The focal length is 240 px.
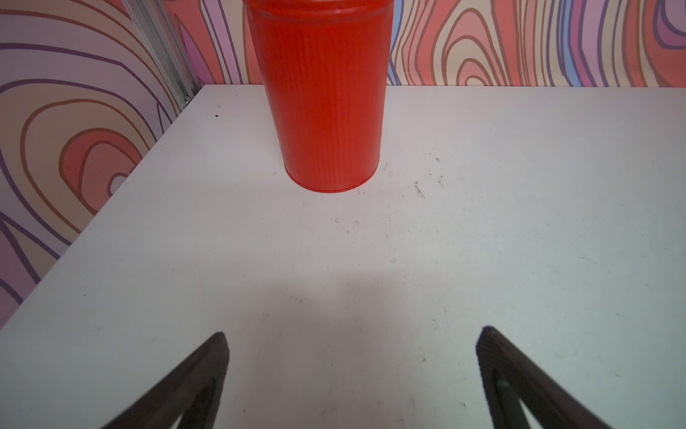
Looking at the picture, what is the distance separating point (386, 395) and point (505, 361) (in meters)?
0.09

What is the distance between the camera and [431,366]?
0.15 metres

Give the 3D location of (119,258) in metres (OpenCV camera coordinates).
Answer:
(-0.188, 0.037, 0.200)

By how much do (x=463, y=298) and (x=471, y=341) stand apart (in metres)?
0.03

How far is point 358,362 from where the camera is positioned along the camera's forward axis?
150 mm

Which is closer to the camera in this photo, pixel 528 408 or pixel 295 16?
pixel 528 408

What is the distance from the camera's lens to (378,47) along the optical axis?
0.16m

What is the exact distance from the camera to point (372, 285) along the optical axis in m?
0.18

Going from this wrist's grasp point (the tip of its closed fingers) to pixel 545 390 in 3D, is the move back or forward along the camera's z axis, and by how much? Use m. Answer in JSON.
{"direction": "back", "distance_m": 0.029}

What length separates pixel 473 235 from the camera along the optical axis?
20.4cm

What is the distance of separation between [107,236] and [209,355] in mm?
214

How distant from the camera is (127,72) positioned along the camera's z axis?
12.59 inches

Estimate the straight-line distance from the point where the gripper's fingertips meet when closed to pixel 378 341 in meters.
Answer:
0.07

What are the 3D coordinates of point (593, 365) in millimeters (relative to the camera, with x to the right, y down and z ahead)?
(152, 89, 146)

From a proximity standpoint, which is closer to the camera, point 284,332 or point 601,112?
point 284,332

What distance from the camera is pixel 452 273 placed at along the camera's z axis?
0.18 metres

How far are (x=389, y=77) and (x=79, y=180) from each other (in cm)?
43.5

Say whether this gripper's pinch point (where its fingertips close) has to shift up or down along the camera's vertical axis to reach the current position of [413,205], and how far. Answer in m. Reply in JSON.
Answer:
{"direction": "up", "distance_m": 0.055}

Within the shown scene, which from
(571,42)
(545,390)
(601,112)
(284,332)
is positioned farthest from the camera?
(571,42)

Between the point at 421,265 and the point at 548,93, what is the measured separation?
352 millimetres

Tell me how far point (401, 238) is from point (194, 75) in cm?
43.4

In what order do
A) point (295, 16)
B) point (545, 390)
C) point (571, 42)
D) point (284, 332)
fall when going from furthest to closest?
point (571, 42) > point (284, 332) > point (295, 16) > point (545, 390)

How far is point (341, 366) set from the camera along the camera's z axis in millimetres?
149

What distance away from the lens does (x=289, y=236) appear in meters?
0.21

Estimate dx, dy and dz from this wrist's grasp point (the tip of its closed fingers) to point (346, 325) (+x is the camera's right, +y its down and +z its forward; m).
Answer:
(0.001, 0.023, 0.068)

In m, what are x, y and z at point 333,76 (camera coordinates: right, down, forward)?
(-0.008, -0.084, 0.160)
